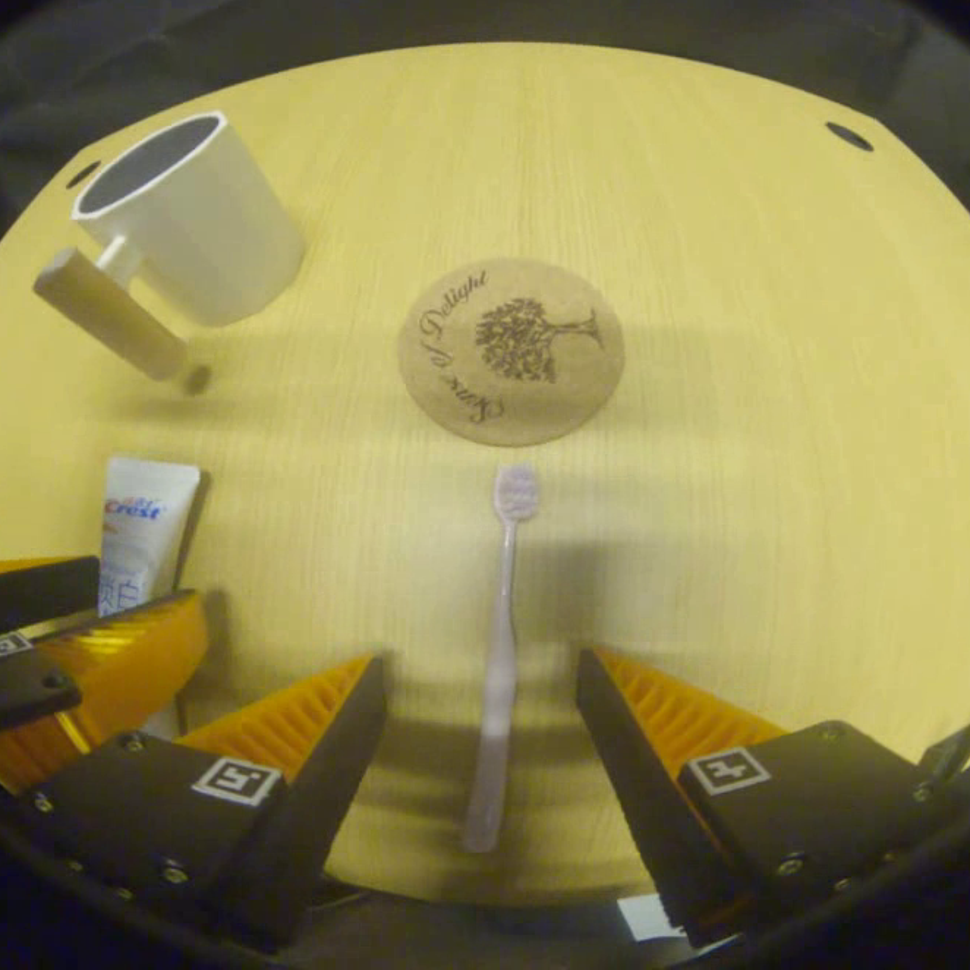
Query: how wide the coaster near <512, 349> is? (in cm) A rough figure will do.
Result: Close to 9cm.
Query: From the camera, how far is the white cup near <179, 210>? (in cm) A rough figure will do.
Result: Maybe 12cm.
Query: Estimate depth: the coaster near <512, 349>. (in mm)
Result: Estimated at 174mm.
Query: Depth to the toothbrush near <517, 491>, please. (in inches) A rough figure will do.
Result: 6in, roughly.
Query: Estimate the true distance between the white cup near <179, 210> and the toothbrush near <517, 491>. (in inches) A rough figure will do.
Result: It comes to 7in.
